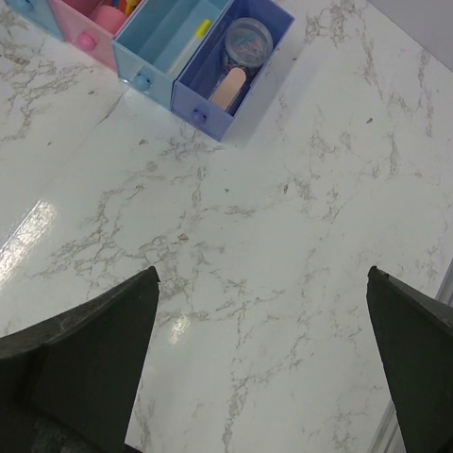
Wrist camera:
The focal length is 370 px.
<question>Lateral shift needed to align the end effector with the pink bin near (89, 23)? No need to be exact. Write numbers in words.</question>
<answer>Left eighteen centimetres</answer>
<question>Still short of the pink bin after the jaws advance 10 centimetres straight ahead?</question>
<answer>Yes</answer>
